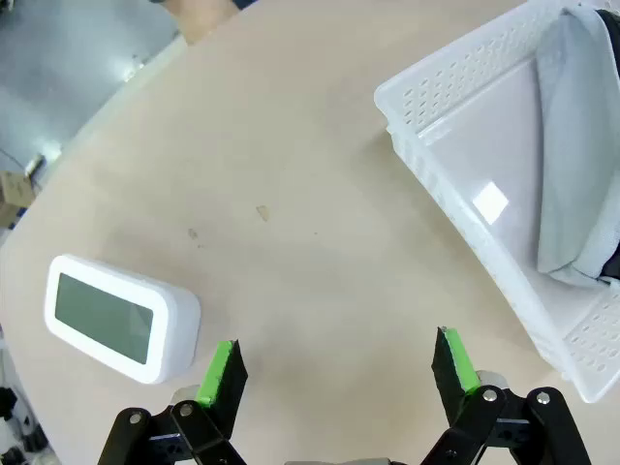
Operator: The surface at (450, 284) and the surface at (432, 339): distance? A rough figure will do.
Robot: ~4 cm.
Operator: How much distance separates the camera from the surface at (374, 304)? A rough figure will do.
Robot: ~24 cm.
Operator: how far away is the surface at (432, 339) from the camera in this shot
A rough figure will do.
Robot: ~23 cm.
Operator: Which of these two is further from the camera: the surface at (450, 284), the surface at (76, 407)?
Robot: The surface at (76, 407).
